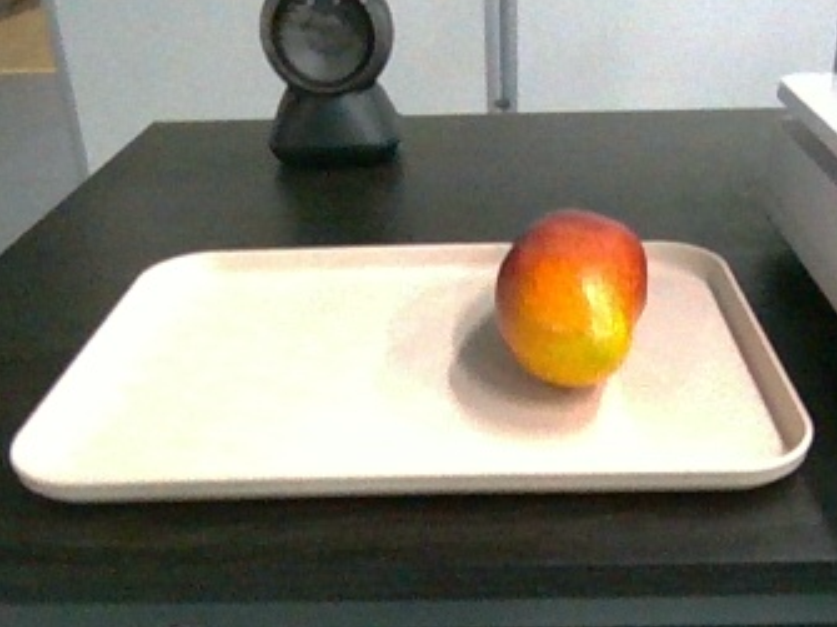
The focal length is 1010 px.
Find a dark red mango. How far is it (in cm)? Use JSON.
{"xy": [570, 296], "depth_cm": 39.6}
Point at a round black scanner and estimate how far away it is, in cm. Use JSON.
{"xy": [331, 63], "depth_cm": 70.7}
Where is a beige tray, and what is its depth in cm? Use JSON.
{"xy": [278, 380], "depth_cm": 44.1}
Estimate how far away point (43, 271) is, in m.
0.566
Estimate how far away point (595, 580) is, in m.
0.334
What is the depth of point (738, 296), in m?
0.473
